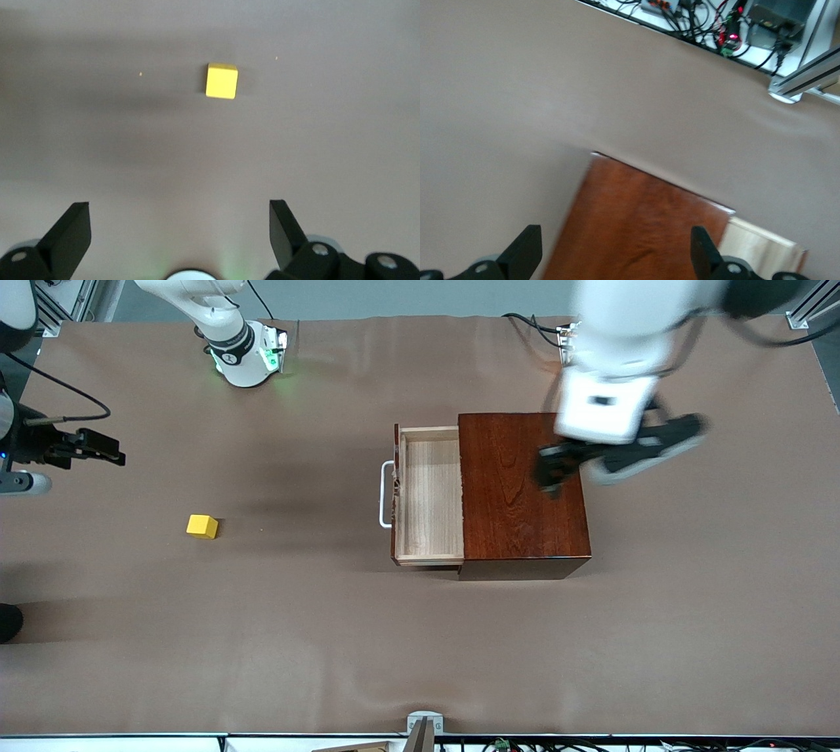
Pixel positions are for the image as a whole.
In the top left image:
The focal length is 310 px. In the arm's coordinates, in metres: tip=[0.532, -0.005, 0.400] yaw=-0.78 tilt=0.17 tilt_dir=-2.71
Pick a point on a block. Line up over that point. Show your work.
Block: at (221, 79)
Where the gripper would land: (205, 67)
Offset right in the image ≈ 0.029 m
Offset up in the image ≈ -0.012 m
Image right, in the arm's axes = (cos(yaw), sin(yaw)) = (cos(-0.78), sin(-0.78)) = (0.711, -0.703)
Image up, in the arm's axes = (-sin(yaw), cos(yaw)) = (0.703, 0.711)
Move = offset right × image right + offset up × image up = 0.029 × (0.711, -0.703) + (-0.012) × (0.703, 0.711) = (0.012, -0.029) m
New position = tip + move = (0.532, -0.005) + (0.012, -0.029) = (0.544, -0.034) m
Length of the move = √(0.012² + (-0.029)²) = 0.031 m
Already lined up (within 0.02 m)? 0.031 ≥ 0.02, so no
